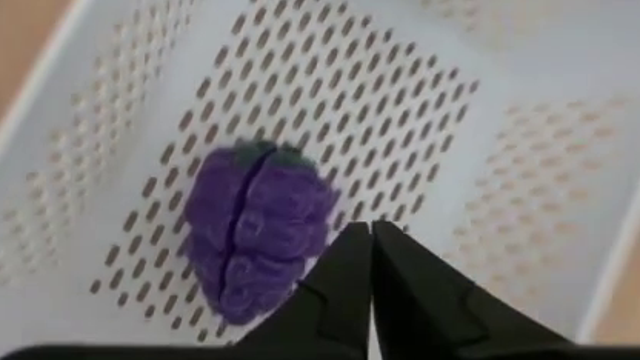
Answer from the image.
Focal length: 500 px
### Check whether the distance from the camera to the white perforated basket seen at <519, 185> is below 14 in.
Yes.

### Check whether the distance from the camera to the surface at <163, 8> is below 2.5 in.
No.

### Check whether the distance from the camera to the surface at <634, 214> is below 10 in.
Yes.

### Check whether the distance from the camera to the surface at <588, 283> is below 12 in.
Yes.

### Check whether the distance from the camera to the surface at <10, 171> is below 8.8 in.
Yes.

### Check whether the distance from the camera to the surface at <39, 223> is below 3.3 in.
No.

